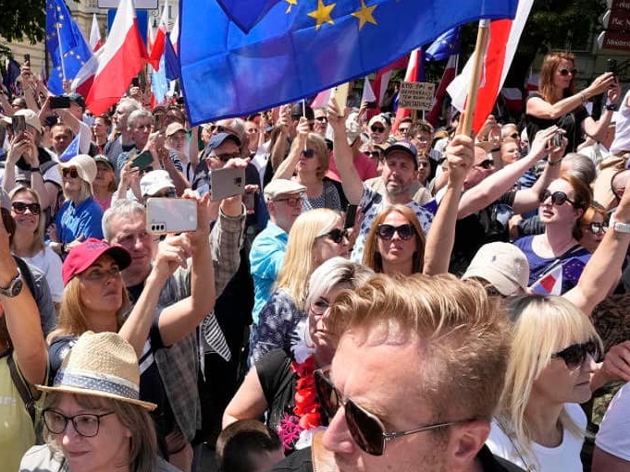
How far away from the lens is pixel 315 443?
153 centimetres

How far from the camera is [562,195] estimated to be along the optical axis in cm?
416

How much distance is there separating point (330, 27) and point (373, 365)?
2773 mm

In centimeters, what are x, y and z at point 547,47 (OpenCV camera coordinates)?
(573, -468, 1977)

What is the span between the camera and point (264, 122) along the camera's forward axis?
10255mm

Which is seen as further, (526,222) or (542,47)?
(542,47)

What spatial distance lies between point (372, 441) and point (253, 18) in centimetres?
311

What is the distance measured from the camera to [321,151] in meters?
5.75

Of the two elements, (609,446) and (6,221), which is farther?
(6,221)

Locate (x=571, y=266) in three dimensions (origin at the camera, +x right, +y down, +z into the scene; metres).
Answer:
(1.28, 0.15, 4.03)

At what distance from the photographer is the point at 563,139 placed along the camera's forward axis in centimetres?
531

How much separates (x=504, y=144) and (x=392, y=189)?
2.40 m

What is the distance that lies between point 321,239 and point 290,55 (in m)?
0.95

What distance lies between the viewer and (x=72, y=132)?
8092 millimetres

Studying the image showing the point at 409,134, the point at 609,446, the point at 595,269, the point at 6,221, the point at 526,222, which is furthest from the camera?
the point at 409,134

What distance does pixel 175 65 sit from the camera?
33.3 feet

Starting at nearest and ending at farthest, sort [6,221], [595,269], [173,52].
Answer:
[595,269] → [6,221] → [173,52]

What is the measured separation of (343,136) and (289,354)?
1.85 m

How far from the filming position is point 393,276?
156 cm

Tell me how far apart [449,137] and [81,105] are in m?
4.58

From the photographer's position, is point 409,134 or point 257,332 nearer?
point 257,332

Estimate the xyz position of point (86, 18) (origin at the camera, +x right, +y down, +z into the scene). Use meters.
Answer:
(-18.08, -17.28, 61.07)

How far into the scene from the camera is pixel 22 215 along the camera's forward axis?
4441 millimetres
